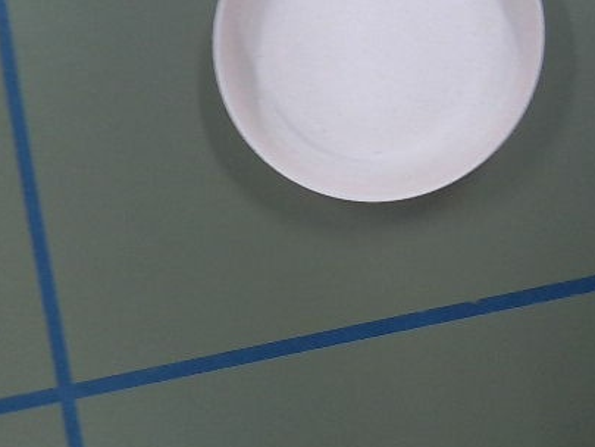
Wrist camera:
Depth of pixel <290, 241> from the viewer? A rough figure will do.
45 centimeters
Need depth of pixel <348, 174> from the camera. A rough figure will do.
43 centimeters
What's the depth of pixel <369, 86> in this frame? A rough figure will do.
44 centimeters
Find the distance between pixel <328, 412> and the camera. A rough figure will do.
45 centimeters
